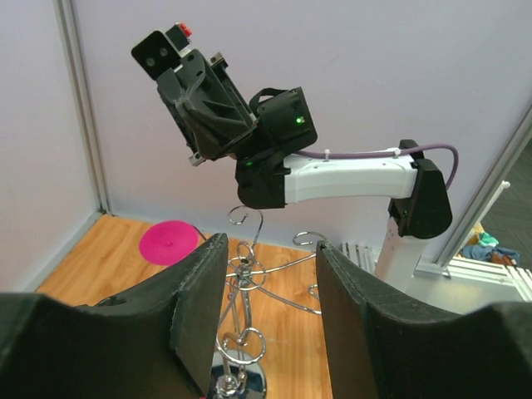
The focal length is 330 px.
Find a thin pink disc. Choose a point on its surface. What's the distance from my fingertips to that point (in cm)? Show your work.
Where the fingertips would meet: pixel (269, 242), depth ≈ 14.9 cm
Thin pink disc: pixel (167, 243), depth ≈ 42.2 cm
Forward = object depth − fingertip depth = 42.2 − 14.9 = 27.3 cm
Right of the fingertips ≈ -13.4 cm
Down from the fingertips ≈ 3.4 cm
Total distance = √(forward² + right² + down²) = √(27.3² + (-13.4)² + 3.4²) = 30.6 cm
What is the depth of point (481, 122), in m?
0.721
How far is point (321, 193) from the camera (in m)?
0.446
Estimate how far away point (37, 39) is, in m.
0.638
